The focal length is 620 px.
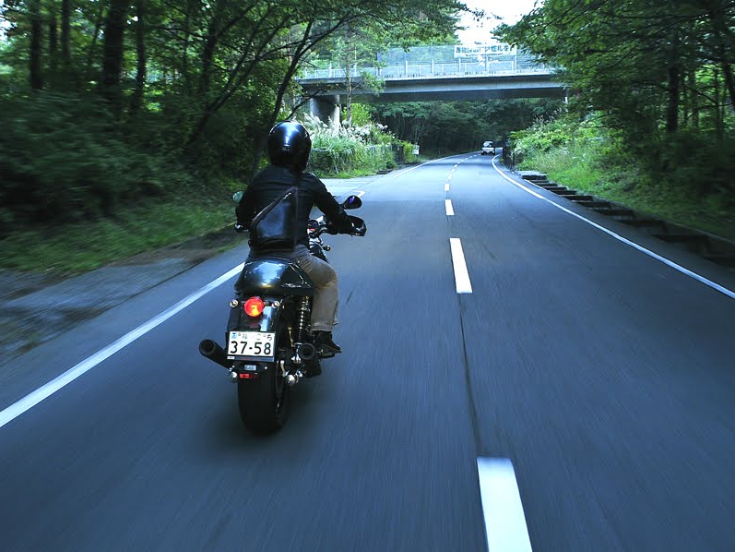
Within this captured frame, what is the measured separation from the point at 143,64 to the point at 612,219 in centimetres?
1189

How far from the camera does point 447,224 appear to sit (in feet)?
46.0

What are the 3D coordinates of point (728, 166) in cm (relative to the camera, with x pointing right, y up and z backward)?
(776, 235, -1355)

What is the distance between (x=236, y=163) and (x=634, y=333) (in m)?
15.5

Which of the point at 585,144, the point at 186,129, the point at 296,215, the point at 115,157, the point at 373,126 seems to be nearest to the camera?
the point at 296,215

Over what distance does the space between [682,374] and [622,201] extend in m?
14.0

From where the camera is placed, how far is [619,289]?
7.78 m

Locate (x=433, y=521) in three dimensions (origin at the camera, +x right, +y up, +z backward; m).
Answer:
(0.30, -1.11, -2.85)

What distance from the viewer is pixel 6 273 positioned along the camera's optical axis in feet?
26.3

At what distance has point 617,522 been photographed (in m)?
2.83

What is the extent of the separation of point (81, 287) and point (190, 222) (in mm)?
5472

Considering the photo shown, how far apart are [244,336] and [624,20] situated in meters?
13.7

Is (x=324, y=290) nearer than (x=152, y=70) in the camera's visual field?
Yes

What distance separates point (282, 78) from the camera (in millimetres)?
19527

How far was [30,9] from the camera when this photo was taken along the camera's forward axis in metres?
10.4

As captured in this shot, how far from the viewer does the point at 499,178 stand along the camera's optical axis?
103ft

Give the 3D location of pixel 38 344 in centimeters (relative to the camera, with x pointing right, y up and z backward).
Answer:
(-304, -63, -572)

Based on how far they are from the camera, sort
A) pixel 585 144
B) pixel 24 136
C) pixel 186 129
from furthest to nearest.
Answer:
1. pixel 585 144
2. pixel 186 129
3. pixel 24 136

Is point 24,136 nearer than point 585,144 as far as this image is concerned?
Yes

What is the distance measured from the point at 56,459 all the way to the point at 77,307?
3.79 m

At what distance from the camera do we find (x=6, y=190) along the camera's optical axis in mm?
9516

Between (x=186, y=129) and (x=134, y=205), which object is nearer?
(x=134, y=205)

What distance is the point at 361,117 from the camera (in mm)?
50966
